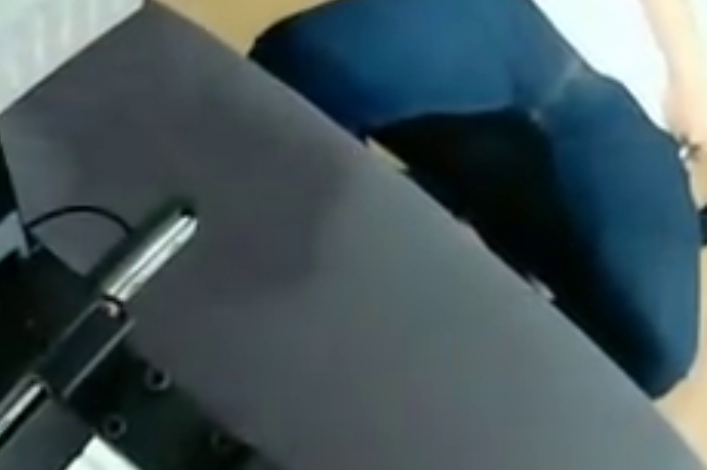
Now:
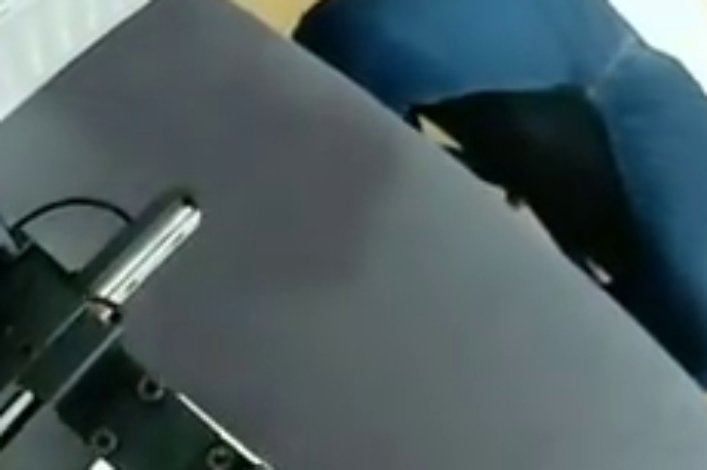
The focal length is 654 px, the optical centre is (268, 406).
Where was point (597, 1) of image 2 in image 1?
[544, 27]
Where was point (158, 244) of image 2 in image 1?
[158, 249]
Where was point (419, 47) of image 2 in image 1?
[371, 70]
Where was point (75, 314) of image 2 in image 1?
[88, 310]
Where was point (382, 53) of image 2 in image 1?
[336, 76]
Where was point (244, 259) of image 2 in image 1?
[211, 270]
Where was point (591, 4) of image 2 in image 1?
[538, 30]
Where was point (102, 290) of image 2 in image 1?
[111, 289]
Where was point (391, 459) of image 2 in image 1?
[353, 458]
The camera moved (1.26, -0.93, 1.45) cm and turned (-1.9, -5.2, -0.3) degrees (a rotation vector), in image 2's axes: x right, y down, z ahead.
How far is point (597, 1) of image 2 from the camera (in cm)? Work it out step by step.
Same point in image 1: (544, 27)
Lens distortion: too large to triangulate
Estimated depth ≈ 61.1 cm
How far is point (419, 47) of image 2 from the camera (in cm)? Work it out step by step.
Same point in image 1: (371, 70)
Lens distortion: too large to triangulate
Estimated depth ≈ 61.6 cm
